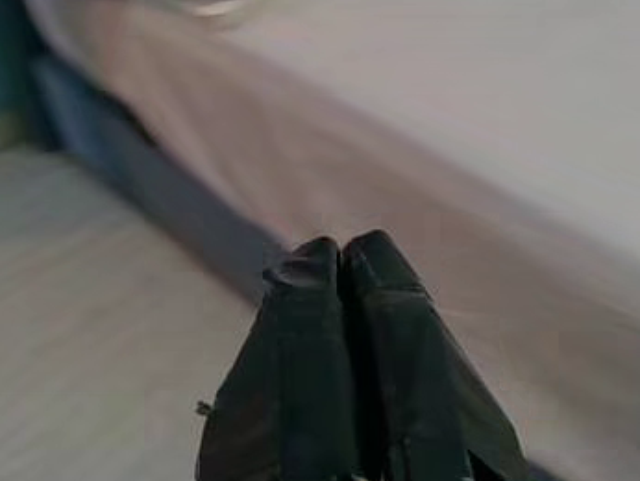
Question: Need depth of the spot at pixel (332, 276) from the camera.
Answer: 91 millimeters

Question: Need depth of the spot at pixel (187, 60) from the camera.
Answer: 768 millimeters

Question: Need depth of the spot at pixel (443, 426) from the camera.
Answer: 72 millimeters

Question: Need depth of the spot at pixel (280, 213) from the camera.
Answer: 764 millimeters

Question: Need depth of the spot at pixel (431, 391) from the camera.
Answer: 74 millimeters

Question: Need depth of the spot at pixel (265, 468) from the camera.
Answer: 67 millimeters

